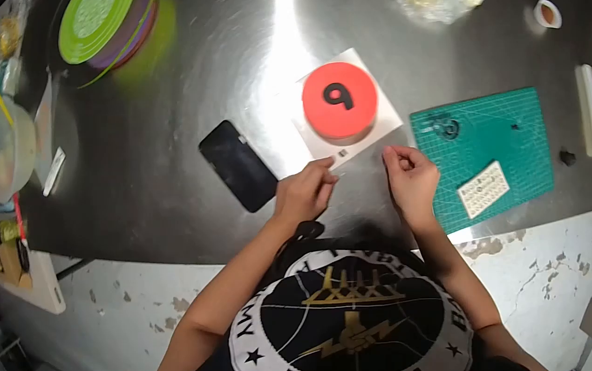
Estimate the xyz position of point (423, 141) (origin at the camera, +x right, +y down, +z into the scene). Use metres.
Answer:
(0.208, -0.074, 0.434)

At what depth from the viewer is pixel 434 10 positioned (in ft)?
1.241

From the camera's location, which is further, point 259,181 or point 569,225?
point 569,225

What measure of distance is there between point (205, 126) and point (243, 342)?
35.0 centimetres

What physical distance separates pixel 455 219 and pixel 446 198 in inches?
1.77

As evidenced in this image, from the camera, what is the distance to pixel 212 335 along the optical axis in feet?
0.982

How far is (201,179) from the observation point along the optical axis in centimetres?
46.2

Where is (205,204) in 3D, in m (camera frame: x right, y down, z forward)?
(-0.152, 0.031, 0.460)

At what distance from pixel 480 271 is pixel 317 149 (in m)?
1.388

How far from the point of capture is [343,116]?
389mm

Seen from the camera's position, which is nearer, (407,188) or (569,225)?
(407,188)

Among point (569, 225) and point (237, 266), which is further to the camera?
point (569, 225)

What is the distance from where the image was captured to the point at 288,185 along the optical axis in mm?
410

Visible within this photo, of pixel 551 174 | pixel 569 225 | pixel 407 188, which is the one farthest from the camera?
pixel 569 225

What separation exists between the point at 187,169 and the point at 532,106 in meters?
0.661

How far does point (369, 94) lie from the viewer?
0.380 meters

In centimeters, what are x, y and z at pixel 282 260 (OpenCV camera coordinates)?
(-2.2, 10.6, 39.9)

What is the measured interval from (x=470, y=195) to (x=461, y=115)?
144 millimetres

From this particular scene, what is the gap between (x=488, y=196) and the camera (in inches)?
17.00

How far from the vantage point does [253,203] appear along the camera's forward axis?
1.487 ft

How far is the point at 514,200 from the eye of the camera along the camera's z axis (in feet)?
1.420

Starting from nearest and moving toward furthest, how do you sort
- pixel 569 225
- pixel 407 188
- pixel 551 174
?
pixel 407 188 → pixel 551 174 → pixel 569 225

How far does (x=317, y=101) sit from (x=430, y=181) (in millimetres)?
193
